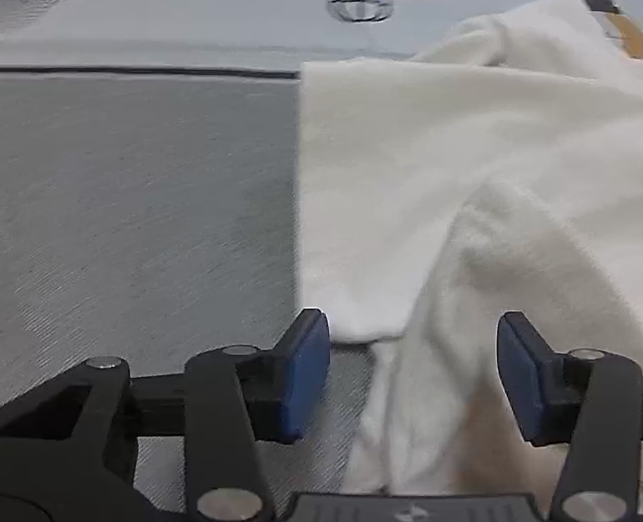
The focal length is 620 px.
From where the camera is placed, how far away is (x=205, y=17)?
11.34 inches

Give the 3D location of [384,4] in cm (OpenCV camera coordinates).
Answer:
(3.0, -13.1, 29.8)

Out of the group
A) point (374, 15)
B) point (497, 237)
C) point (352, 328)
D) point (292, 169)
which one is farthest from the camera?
point (374, 15)

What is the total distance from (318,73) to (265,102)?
40 millimetres

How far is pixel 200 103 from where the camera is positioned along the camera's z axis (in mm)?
267

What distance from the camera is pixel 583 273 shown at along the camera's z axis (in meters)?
0.17

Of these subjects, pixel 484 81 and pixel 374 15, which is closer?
pixel 484 81

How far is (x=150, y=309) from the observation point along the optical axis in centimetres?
23.1

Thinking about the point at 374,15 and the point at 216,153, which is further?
the point at 374,15

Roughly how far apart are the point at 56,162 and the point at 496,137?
18.7cm

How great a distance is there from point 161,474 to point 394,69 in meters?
0.18

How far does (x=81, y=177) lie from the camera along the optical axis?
0.820 ft

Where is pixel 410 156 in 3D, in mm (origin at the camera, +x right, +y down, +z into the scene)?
(35, -41, 240)

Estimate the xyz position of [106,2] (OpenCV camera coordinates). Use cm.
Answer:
(-11.5, -12.8, 28.8)

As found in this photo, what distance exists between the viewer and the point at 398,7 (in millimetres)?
298

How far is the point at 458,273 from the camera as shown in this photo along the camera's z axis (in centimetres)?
17.7

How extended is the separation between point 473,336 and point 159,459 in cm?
11.3

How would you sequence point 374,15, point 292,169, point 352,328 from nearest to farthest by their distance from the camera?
point 352,328 < point 292,169 < point 374,15

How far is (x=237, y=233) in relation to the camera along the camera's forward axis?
0.25 m

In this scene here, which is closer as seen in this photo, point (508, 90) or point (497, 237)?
point (497, 237)

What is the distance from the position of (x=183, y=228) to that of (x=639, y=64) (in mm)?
244

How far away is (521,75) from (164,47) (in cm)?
16.6

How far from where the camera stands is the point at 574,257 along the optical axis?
167mm
